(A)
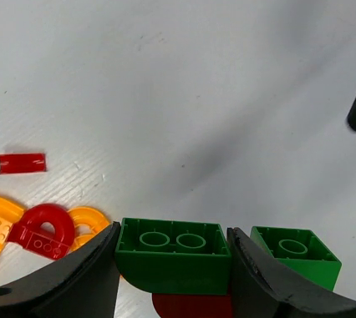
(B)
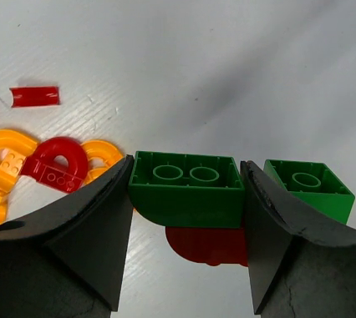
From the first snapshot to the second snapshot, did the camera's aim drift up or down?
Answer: Down
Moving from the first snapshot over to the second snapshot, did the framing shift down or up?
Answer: Down
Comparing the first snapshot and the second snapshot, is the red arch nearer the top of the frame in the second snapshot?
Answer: Yes
